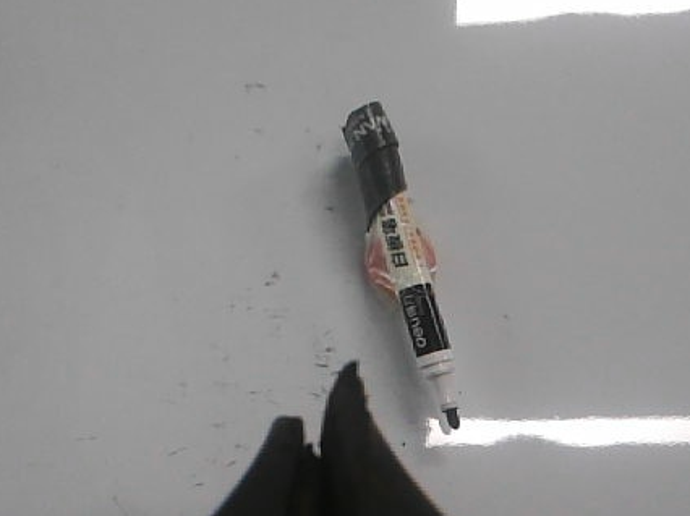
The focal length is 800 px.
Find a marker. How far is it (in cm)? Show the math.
Position in the image: (399, 249)
Edges: (351, 112), (455, 427)
Size in pixels = sqrt((455 - 351)^2 + (427 - 112)^2) = 332 px
Real size: about 13.5 cm
Distance = focal length * real size / size in pixels = 800 * 13.5 / 332 = 32.5 cm
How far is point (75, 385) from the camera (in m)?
0.34
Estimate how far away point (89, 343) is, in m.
0.34
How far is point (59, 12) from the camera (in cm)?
38.2
